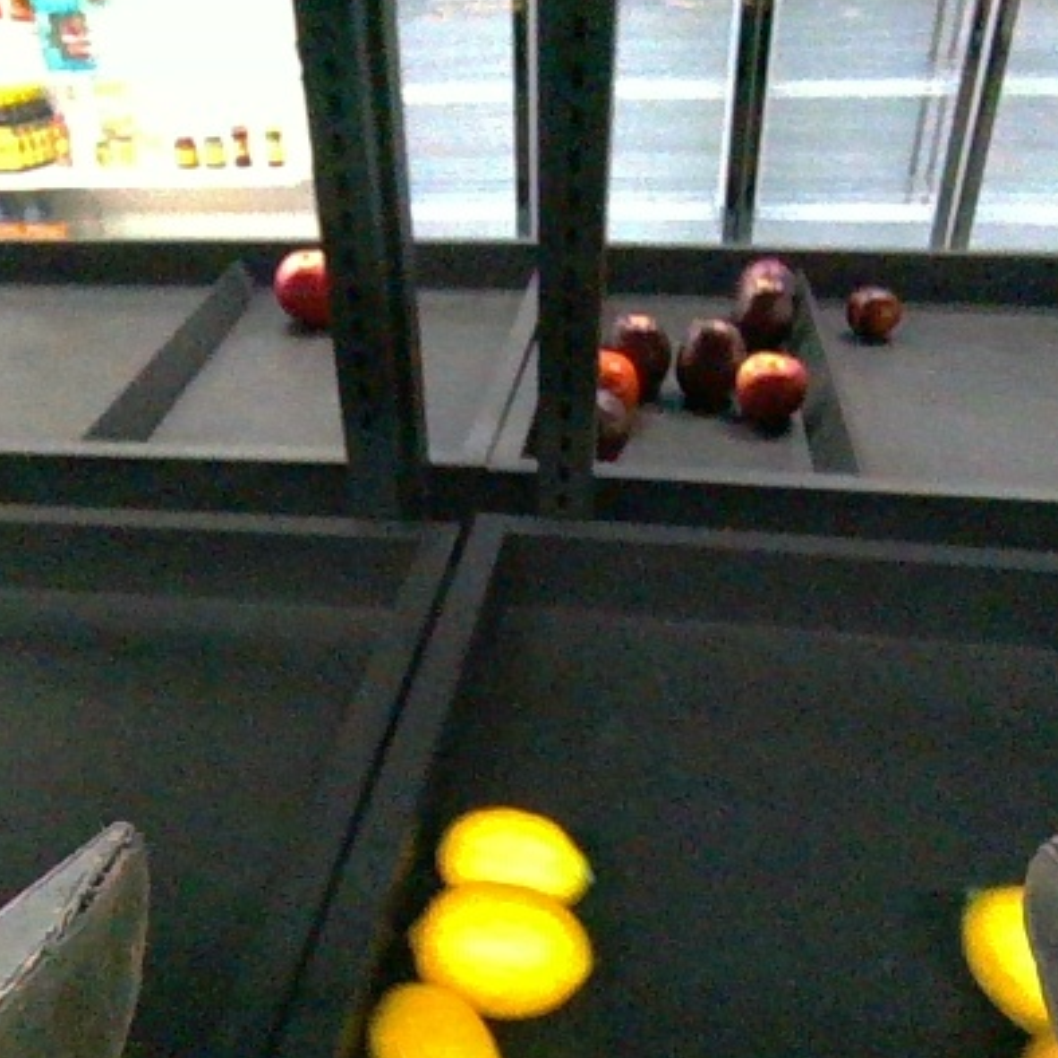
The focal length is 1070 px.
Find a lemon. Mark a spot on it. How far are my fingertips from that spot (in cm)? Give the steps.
Where the fingertips would meet: pixel (581, 870), depth ≈ 10.0 cm
Lemon: pixel (506, 946), depth ≈ 54.4 cm
Ahead = object depth − fingertip depth = 54.4 − 10.0 = 44.4 cm
Right of the fingertips ≈ -0.4 cm
Down from the fingertips ≈ 13.8 cm
Distance = √(ahead² + right² + down²) = √(44.4² + (-0.4)² + 13.8²) = 46.5 cm
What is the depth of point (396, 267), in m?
0.79
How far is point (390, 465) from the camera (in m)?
0.86
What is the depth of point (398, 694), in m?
0.69
